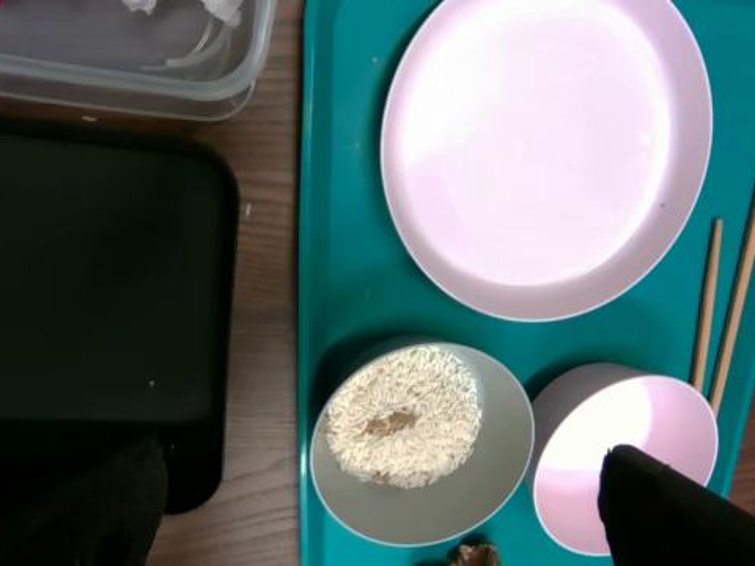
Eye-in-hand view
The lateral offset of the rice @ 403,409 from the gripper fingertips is 1 centimeter right.
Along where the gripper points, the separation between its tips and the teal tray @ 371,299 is 18 centimeters.
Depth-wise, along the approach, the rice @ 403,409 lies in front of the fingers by 16 centimeters.
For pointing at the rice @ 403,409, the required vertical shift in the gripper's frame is down.
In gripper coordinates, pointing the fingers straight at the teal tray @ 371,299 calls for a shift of 1 centimeter to the left and 6 centimeters down.
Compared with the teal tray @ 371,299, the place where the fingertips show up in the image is lower.
